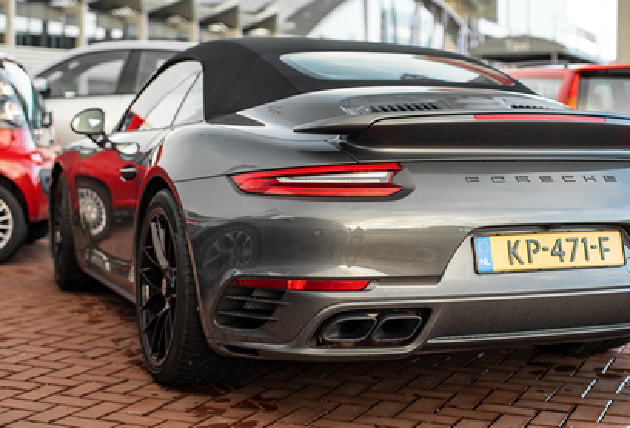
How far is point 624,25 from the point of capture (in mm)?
23109

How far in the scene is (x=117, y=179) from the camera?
459 cm

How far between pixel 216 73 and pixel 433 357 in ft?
5.25

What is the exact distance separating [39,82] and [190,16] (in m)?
43.4

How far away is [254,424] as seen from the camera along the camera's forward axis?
329 cm

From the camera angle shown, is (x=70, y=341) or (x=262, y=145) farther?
(x=70, y=341)

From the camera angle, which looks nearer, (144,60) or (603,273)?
(603,273)

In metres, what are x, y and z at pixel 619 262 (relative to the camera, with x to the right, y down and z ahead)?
(1.04, 0.17, 3.13)

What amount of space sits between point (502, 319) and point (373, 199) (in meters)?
0.57

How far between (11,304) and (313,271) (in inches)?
129

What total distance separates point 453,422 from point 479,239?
2.43 ft

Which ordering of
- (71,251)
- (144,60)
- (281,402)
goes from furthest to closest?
(144,60) → (71,251) → (281,402)

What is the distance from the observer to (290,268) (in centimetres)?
293

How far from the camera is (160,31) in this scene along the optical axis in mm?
51332

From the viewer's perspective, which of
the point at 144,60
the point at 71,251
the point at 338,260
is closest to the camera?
the point at 338,260

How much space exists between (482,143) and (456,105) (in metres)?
0.26

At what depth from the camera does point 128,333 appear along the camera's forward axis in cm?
481

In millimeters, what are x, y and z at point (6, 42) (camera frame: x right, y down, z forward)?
(-12462, -6963, 38081)

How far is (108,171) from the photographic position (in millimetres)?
4781

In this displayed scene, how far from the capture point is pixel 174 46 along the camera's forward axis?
10363 mm

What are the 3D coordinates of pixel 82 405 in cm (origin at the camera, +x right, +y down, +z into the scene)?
(-87, 72, 356)

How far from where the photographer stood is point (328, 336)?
2.92 meters

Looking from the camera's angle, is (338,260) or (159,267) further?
(159,267)
